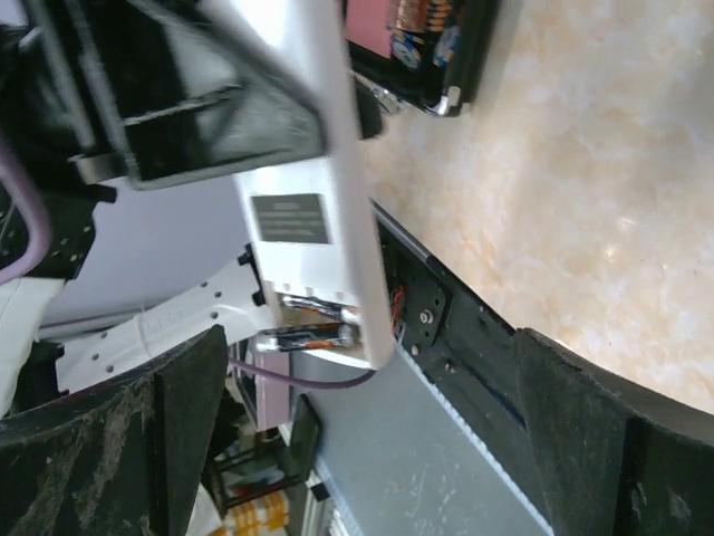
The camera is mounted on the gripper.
am i right that the point at (x=299, y=242) is further from camera than the point at (x=416, y=508)
Return a boolean.
Answer:
false
Tell me: the point at (x=290, y=135) or the point at (x=562, y=40), which is nearer the camera? Reply in plain English.
Answer:
The point at (x=290, y=135), it seems.
Where along the depth axis is the point at (x=184, y=470), counting from the camera? Measure in mm. Reply in plain English.
Answer:
Its depth is about 117 millimetres.
Where along the depth axis is the point at (x=423, y=460), counting from the camera? Measure in mm. Reply in plain English.
Answer:
Roughly 529 millimetres from the viewpoint.
How far into the scene is the point at (x=351, y=107), counting from the camera? Measure in mm. Reply in plain English.
Answer:
147 millimetres or so.
